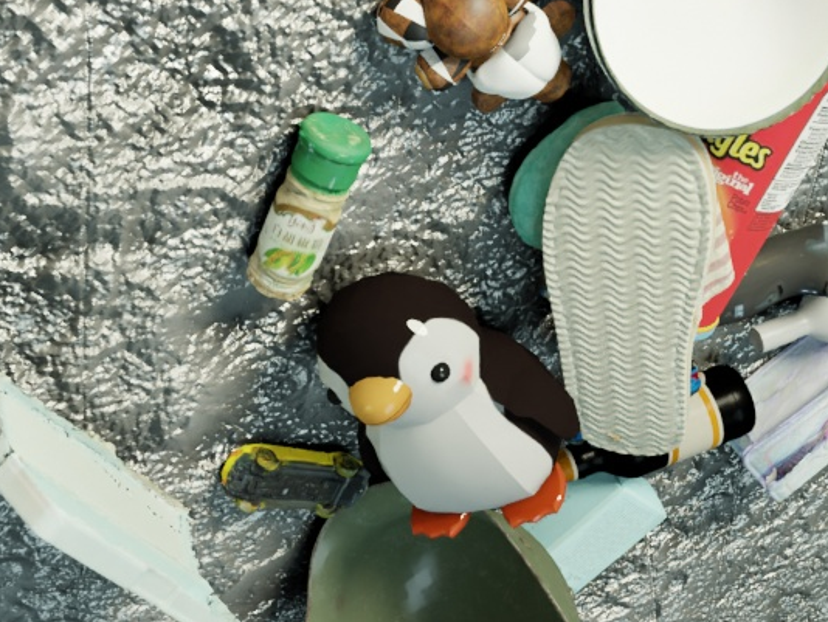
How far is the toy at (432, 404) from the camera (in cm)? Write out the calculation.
Opposite edges: (439, 281), (439, 537)
True size ≈ 16.6 cm
Apparent size = 537 − 281 = 256 px
Focal length ≈ 1420 px
Distance = focal length × true size / apparent size = 1420 × 16.6 / 256 = 92.1 cm
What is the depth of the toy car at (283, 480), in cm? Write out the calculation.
Opposite edges: (218, 474), (367, 485)
True size ≈ 10.4 cm
Apparent size = √((367 − 218)² + (485 − 474)²) = 149 px
Distance = focal length × true size / apparent size = 1420 × 10.4 / 149 = 99.1 cm
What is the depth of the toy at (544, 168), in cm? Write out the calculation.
Opposite edges: (615, 100), (525, 244)
True size ≈ 10.8 cm
Apparent size = √((615 − 525)² + (244 − 100)²) = 170 px
Distance = focal length × true size / apparent size = 1420 × 10.8 / 170 = 90.2 cm
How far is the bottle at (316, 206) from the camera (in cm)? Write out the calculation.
Opposite edges: (342, 116), (272, 298)
True size ≈ 11.3 cm
Apparent size = √((342 − 272)² + (298 − 116)²) = 195 px
Distance = focal length × true size / apparent size = 1420 × 11.3 / 195 = 82.3 cm
